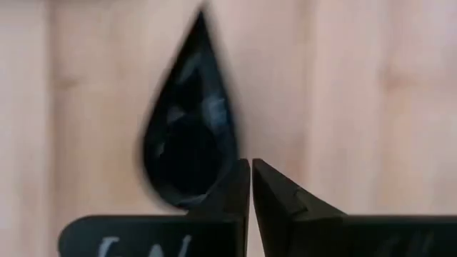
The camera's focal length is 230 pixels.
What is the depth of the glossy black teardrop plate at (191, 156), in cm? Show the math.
Real span ≈ 4.4 cm
Edge pixels: (158, 95), (235, 130)
Span in pixels = √((235 − 158)² + (130 − 95)²) = 85 px
Distance = focal length × real span ÷ span in pixels = 230 × 4.4 ÷ 85 = 11.9 cm
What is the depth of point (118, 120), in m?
0.120
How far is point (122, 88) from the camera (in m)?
0.119
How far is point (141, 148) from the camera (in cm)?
11.9
